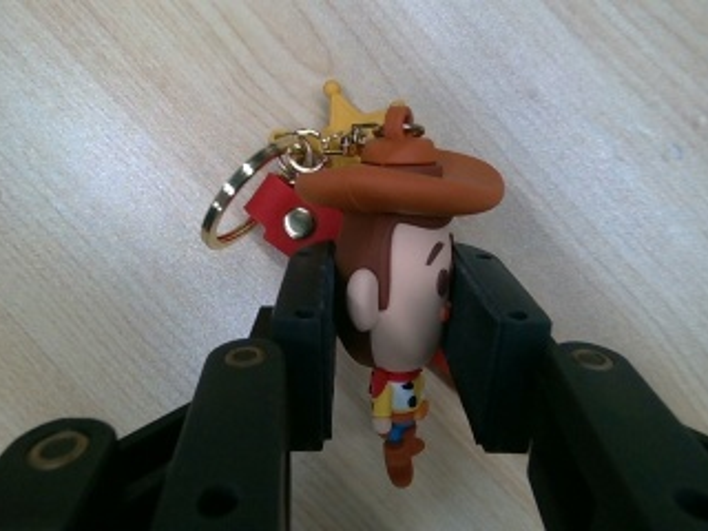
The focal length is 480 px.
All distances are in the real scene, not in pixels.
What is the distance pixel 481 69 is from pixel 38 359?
13.6 cm

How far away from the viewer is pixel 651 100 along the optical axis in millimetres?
118

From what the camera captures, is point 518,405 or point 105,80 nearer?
point 518,405

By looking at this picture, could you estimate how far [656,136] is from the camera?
11.8cm

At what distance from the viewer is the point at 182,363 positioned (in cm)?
12.5

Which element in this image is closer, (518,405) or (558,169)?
(518,405)

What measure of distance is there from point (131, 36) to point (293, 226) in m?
0.069

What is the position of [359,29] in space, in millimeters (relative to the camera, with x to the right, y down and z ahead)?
(1, -58, 118)

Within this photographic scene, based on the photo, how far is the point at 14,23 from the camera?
119 millimetres

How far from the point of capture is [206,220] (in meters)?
0.117

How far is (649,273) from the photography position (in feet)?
0.396

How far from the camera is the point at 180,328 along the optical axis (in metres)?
0.124

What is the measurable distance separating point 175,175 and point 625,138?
11.2 centimetres

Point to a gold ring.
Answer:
(237,204)

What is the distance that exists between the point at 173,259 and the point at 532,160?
9.4 centimetres

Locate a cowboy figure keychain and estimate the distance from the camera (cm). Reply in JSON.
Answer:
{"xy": [403, 255], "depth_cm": 7.6}

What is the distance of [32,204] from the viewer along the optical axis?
0.402 ft

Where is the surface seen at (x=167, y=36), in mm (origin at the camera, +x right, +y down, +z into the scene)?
(-47, -57, 119)
